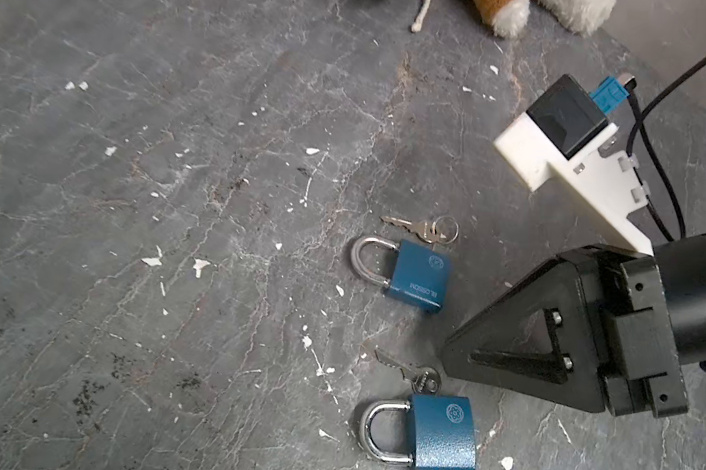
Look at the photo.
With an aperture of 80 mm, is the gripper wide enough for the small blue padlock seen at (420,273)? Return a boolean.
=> True
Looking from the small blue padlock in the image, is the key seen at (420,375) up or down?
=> down
